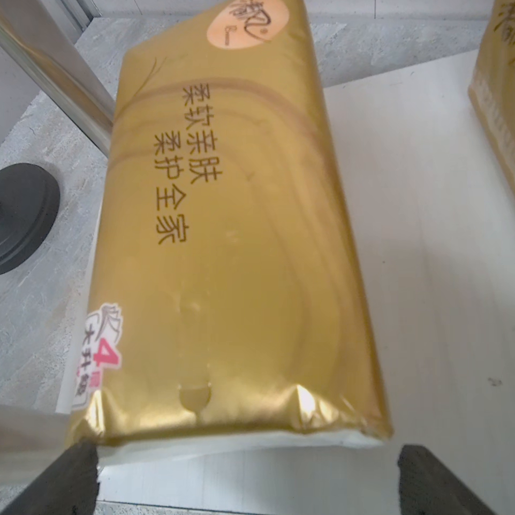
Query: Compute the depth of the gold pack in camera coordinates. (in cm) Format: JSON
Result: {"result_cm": 9.9}
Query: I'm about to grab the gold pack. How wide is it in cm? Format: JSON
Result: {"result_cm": 7.7}
